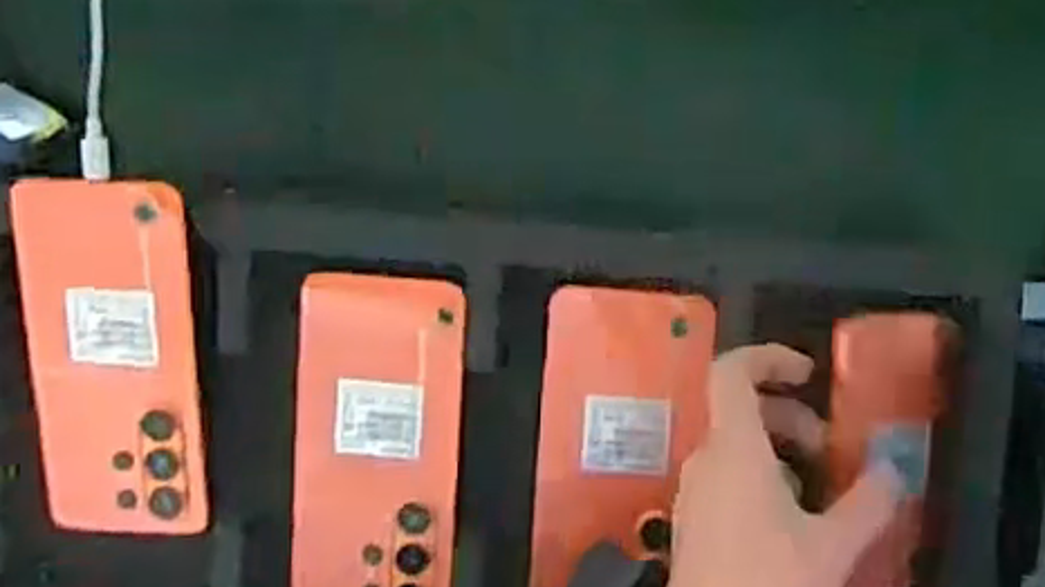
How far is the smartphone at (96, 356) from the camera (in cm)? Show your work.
Edges: (96, 181), (123, 535)
True size across the view: about 16.5 cm
Apparent size = sqrt((123 - 96)^2 + (535 - 181)^2) = 355 px
Focal length: about 1260 px
Depth = focal length * true size / apparent size = 1260 * 16.5 / 355 = 58.6 cm
